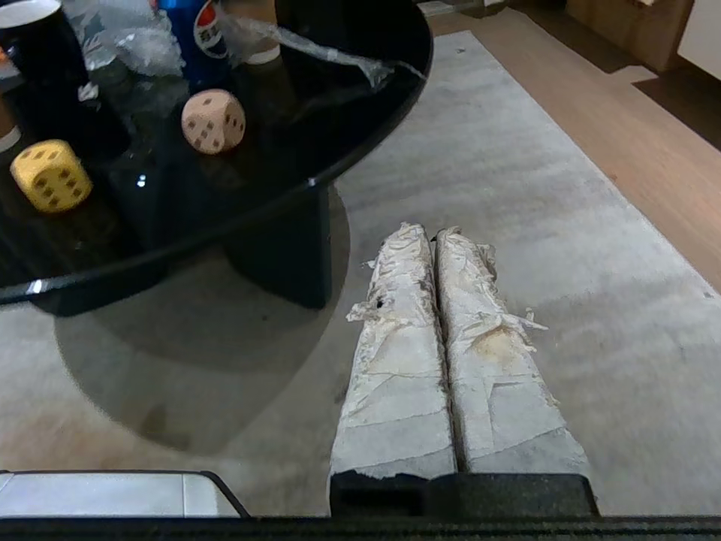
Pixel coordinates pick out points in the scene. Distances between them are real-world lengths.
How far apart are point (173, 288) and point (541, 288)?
729 mm

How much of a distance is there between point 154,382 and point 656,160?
1.200 m

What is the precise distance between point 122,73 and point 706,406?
39.24 inches

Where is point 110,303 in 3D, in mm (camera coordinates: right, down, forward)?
(-498, 66, 993)

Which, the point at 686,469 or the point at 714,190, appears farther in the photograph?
the point at 714,190

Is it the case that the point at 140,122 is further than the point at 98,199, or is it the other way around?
the point at 140,122

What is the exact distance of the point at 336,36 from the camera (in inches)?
28.31

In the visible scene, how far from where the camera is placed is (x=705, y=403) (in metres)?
0.710

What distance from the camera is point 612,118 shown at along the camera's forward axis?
1257mm

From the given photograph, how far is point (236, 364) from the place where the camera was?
0.866m

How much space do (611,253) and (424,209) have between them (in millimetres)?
397

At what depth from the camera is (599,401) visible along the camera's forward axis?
0.734m

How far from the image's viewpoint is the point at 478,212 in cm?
105.5

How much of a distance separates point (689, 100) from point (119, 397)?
5.057 ft

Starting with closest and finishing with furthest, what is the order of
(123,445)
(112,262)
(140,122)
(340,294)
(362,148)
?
1. (112,262)
2. (362,148)
3. (140,122)
4. (123,445)
5. (340,294)

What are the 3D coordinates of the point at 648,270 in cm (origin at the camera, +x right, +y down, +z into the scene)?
(55.3, 0.1, 89.5)

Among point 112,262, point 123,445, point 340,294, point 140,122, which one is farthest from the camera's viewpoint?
point 340,294

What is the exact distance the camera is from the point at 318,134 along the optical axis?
0.549 metres

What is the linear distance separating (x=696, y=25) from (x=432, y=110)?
0.703 meters

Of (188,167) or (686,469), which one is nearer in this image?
(188,167)

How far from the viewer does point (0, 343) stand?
96.4 centimetres

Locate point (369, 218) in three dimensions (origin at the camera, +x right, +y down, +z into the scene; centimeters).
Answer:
(2.2, -11.4, 107.8)

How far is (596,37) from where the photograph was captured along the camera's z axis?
5.101 feet
